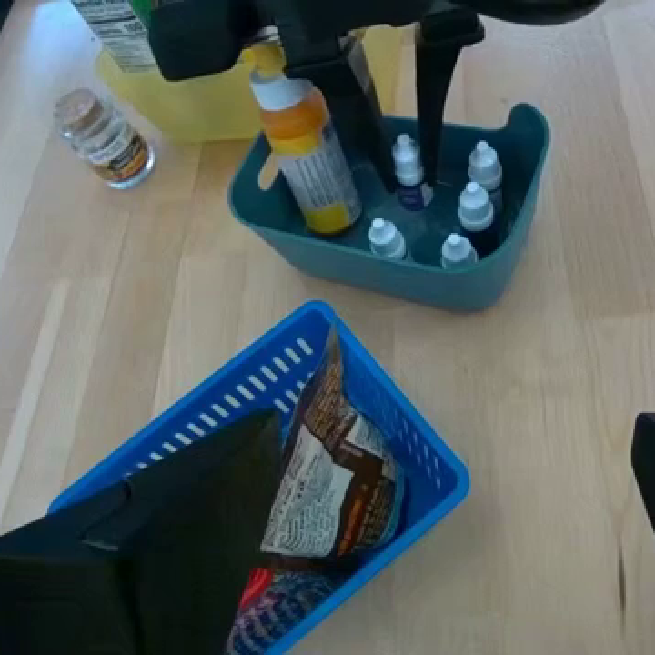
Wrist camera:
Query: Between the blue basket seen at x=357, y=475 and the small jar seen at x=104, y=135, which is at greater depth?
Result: the small jar
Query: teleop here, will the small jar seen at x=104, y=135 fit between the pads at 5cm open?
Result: yes
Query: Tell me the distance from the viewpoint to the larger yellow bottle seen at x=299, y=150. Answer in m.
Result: 0.299m
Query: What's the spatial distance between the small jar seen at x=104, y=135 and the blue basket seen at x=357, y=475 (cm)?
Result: 29.5cm
